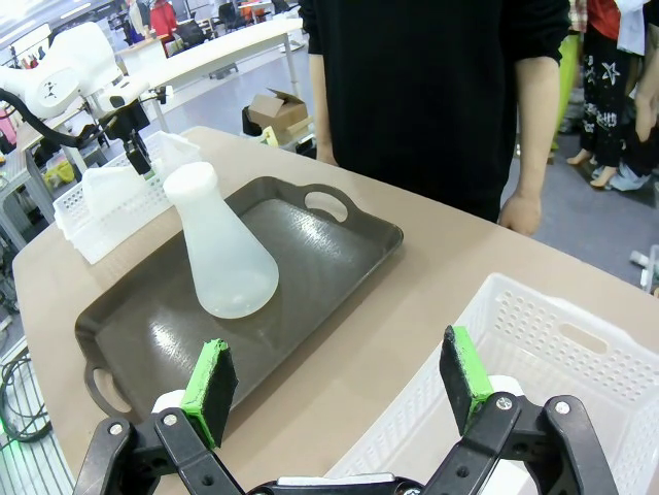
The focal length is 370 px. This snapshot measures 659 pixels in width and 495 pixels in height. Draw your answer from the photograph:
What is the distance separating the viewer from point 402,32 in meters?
0.432

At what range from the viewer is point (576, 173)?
5.907 ft

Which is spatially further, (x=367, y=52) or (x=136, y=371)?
(x=367, y=52)

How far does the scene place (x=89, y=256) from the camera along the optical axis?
0.534m

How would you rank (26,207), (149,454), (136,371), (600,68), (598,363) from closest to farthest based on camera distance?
1. (149,454)
2. (598,363)
3. (136,371)
4. (600,68)
5. (26,207)

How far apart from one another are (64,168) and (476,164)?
12.540 feet

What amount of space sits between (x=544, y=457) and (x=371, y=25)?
52.6 cm

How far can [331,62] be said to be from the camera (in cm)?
55.3

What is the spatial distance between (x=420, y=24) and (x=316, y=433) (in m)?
0.493

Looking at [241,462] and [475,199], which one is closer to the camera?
[241,462]

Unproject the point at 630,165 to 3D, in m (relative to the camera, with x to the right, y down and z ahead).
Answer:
(1.657, -0.502, 1.534)

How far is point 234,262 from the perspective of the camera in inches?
14.98

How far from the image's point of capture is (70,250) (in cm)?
61.2

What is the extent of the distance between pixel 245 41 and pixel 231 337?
189.4cm

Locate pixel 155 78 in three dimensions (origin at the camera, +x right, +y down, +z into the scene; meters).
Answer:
(-0.877, -0.895, 1.594)

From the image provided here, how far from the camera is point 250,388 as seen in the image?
336 millimetres

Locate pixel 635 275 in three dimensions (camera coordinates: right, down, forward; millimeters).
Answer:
(1377, 86, 1276)

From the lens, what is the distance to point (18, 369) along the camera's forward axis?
58.4 centimetres

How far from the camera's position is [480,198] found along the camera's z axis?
0.594 m

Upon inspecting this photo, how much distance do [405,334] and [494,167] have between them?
34.1 cm

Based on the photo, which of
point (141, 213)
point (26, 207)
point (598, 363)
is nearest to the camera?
point (598, 363)

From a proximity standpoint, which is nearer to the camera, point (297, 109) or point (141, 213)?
point (141, 213)

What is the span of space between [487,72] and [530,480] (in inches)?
19.06
